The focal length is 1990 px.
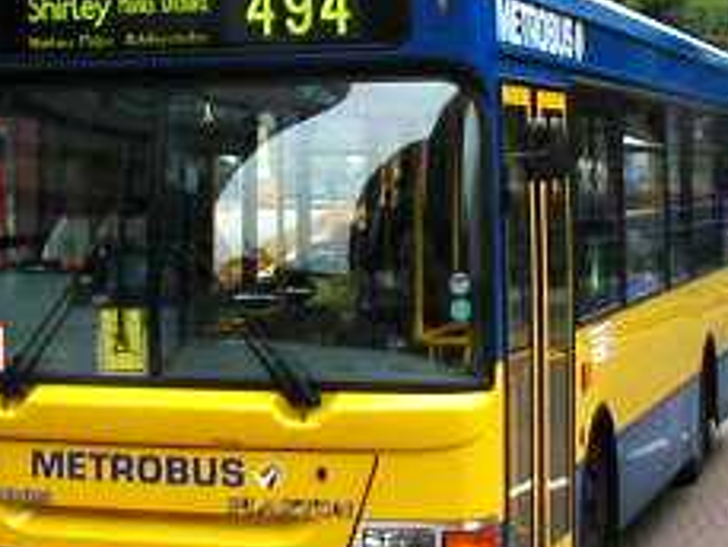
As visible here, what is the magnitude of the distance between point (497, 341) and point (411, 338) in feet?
0.94

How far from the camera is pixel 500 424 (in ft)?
21.8

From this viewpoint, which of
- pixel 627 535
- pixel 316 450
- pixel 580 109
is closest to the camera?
pixel 316 450

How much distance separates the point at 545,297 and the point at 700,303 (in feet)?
14.4

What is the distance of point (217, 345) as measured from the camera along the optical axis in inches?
265

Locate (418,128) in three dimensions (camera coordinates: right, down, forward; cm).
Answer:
(18, -48, 664)

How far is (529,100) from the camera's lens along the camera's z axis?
7.33 m

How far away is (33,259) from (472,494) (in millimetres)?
1739

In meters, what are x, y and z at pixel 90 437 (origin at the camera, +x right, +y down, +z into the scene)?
(-0.92, 0.55, 6.73)

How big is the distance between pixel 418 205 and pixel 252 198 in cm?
57

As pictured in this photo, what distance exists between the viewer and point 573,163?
315 inches

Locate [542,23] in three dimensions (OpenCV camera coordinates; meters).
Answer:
(0.68, -0.96, 7.62)

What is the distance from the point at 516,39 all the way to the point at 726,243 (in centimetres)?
594

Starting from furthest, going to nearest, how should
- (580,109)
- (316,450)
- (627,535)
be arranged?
(627,535) > (580,109) > (316,450)

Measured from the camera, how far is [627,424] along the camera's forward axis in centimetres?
920

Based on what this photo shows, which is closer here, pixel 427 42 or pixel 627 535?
pixel 427 42

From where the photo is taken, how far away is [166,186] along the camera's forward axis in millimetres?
6833

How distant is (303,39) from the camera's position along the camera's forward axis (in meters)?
6.76

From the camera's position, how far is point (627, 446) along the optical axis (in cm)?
920

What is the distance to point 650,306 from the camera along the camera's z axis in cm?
985

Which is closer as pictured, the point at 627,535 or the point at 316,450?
the point at 316,450

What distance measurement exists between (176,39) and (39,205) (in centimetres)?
75
